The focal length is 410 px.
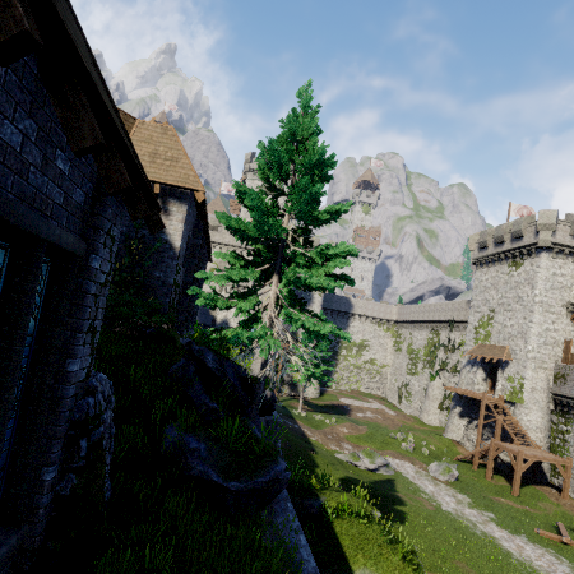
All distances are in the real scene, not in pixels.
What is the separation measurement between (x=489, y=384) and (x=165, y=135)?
39.2 metres

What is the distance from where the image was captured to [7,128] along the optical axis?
11.3 feet

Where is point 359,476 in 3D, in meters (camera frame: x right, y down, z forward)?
(4.84, 12.98, 27.78)

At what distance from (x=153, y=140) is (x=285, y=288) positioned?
1000cm

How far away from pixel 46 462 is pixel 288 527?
5.27 meters

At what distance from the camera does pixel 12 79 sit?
11.2 ft

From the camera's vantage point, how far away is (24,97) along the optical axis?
363 cm

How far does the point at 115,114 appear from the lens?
6.77 meters

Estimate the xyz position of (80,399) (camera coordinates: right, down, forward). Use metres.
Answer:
(-3.16, 1.73, 6.00)

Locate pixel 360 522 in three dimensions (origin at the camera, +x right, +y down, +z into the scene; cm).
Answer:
(221, 720, 1237)

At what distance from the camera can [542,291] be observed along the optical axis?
3738cm

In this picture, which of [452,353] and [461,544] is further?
[452,353]

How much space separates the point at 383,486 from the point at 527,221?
28.2 metres

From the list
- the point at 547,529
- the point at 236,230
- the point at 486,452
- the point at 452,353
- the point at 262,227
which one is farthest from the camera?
the point at 452,353

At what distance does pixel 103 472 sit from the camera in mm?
6770

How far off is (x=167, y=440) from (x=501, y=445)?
31255 millimetres

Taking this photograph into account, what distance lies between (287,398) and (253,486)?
43568 mm

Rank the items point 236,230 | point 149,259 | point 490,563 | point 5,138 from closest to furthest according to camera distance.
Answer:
point 5,138 < point 236,230 < point 149,259 < point 490,563

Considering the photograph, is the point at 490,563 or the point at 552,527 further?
the point at 552,527

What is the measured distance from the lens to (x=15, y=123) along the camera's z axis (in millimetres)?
3555

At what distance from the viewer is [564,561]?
69.3 feet

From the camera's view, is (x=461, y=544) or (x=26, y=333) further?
(x=461, y=544)

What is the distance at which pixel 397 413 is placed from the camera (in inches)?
2202
